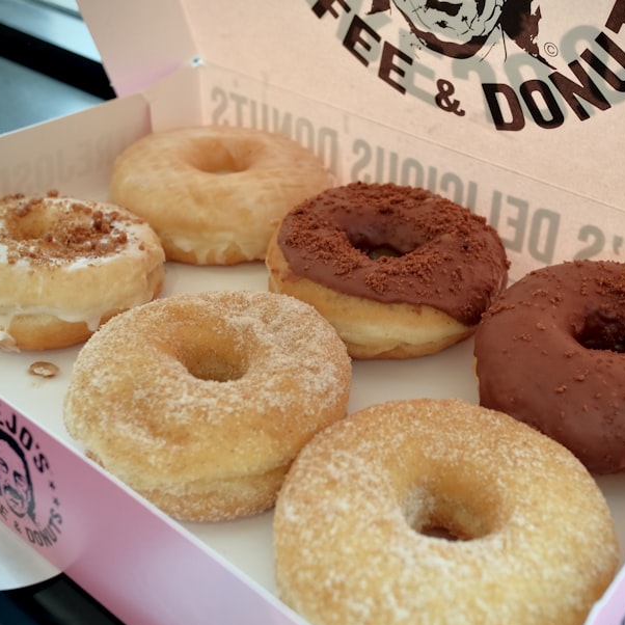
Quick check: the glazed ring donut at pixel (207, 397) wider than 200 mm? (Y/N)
N

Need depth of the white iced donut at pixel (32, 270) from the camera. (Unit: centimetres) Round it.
49 cm

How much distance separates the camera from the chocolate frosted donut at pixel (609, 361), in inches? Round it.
17 in

